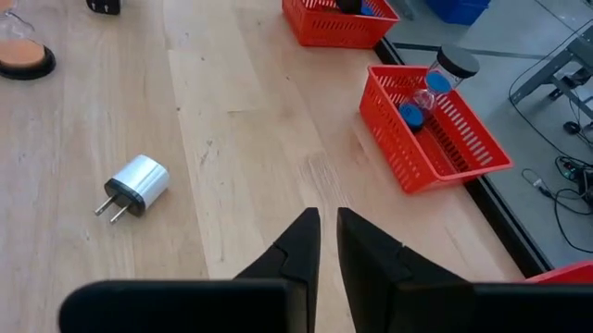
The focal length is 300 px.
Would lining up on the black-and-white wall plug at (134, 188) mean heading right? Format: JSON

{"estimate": false}

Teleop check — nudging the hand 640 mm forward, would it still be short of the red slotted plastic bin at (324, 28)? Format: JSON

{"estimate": false}

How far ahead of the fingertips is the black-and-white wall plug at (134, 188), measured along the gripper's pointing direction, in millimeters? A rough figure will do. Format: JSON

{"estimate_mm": 96}

